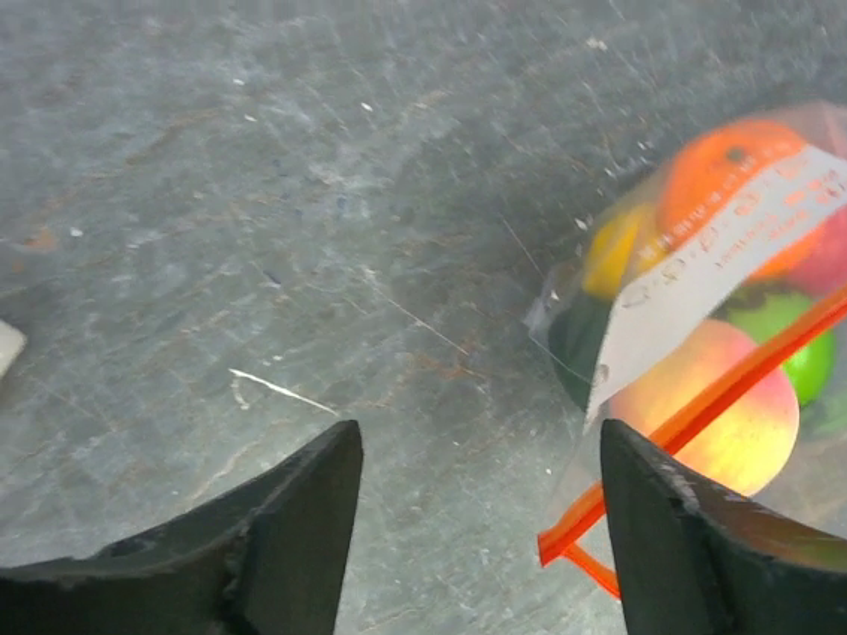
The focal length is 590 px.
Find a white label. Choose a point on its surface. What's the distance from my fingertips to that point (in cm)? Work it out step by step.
Where the fingertips would meet: at (477, 433), depth ≈ 14.9 cm
White label: at (795, 194), depth ≈ 19.6 cm
Forward = object depth - fingertip depth = 19.6 - 14.9 = 4.7 cm
Right of the fingertips ≈ 10.7 cm
Down from the fingertips ≈ -7.4 cm
Distance = √(forward² + right² + down²) = √(4.7² + 10.7² + (-7.4)²) = 13.8 cm
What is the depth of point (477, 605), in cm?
36.5
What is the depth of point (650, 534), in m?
0.10
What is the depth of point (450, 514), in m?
0.37
